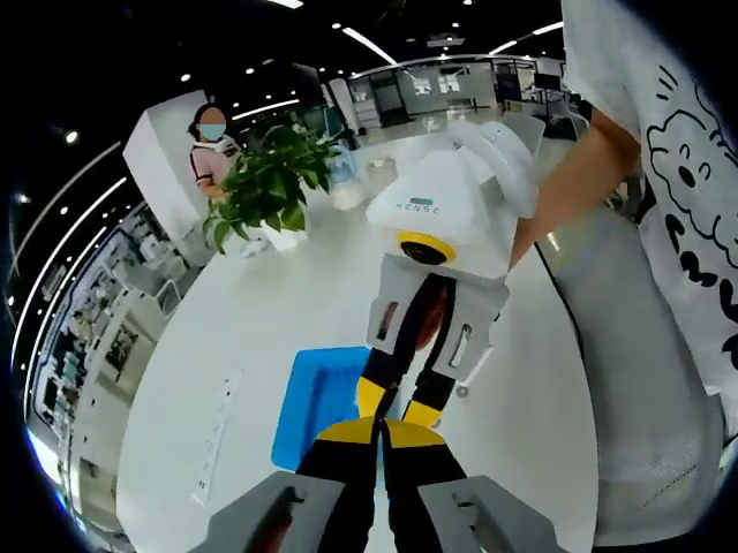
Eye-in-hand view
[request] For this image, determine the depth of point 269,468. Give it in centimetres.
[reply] Point 269,468 sits about 27.7 centimetres away.
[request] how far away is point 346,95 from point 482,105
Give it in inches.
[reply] Somewhere around 116.3 inches.
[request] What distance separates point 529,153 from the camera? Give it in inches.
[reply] That's 3.5 inches.
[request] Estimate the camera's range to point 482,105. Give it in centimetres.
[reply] Its depth is about 379.0 centimetres.
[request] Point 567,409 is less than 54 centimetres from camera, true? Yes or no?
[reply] yes
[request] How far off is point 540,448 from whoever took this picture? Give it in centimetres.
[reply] Close to 20.4 centimetres.
